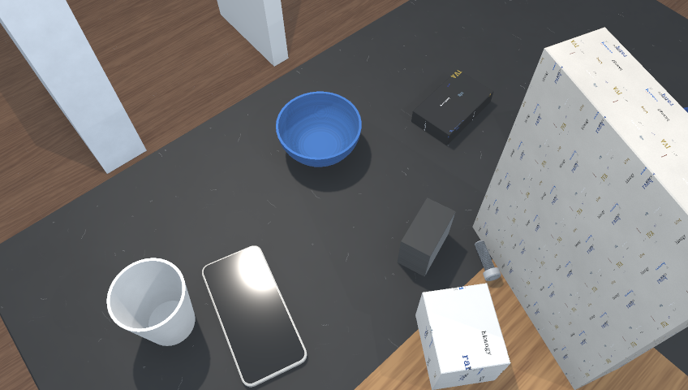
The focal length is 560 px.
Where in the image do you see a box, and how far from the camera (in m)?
(461, 336), 0.532 m

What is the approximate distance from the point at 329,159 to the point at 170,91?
1.46 m

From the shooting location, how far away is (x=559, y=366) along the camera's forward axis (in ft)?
1.92

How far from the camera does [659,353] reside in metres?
0.59

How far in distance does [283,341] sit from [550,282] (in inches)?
10.99

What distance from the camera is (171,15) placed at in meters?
2.17

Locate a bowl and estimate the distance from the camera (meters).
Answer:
(319, 128), 0.744 meters

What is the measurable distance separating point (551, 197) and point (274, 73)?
1637mm

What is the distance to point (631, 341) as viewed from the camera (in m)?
0.45

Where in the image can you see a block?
(425, 236)

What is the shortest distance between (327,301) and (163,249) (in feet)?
0.68

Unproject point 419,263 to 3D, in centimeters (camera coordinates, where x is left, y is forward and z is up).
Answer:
(-8.4, 61.9, -7.6)

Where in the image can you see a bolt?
(487, 262)

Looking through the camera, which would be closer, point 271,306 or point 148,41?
point 271,306

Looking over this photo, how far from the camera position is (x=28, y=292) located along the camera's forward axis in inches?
24.99

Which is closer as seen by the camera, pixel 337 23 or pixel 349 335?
pixel 349 335

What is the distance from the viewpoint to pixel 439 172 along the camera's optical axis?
0.71 meters

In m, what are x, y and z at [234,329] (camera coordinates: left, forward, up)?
(0.119, 0.602, -0.145)

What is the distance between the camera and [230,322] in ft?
1.99

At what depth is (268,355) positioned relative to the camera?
0.59m

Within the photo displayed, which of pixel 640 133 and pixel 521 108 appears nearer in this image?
pixel 640 133
